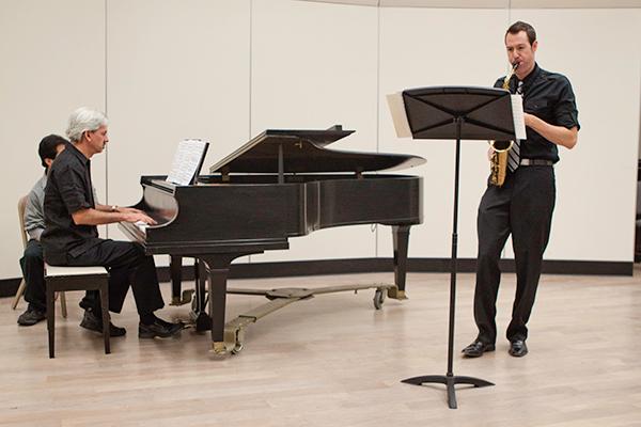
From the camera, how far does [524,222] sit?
165 inches

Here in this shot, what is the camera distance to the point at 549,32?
699cm

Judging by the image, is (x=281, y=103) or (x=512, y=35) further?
(x=281, y=103)

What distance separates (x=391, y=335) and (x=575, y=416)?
5.07 feet

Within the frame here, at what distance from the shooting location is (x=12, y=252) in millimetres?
5969

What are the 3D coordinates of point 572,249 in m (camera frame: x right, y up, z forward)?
(2.22, -0.32, 7.18)

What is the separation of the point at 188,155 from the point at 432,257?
3.37m

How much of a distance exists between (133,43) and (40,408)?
3.58m

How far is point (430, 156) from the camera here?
23.6 ft

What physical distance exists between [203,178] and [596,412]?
9.38 feet

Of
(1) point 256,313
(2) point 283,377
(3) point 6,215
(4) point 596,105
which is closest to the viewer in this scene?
(2) point 283,377

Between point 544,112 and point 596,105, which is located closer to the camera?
point 544,112

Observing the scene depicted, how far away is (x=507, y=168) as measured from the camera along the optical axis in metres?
4.19

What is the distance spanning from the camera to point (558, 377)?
3.98 meters

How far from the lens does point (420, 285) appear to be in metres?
6.53

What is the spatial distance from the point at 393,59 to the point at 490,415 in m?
4.26

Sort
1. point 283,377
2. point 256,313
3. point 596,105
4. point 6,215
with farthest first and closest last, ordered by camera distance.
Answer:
point 596,105, point 6,215, point 256,313, point 283,377

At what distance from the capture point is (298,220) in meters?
4.29

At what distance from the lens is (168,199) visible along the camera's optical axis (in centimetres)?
439

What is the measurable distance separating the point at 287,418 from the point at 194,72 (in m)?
3.84

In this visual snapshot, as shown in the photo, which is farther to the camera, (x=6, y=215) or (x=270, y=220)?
(x=6, y=215)

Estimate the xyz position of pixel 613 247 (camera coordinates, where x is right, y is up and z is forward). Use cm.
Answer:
(257, -30, 714)

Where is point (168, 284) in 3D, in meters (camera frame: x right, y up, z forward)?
(-1.22, -0.57, 6.52)
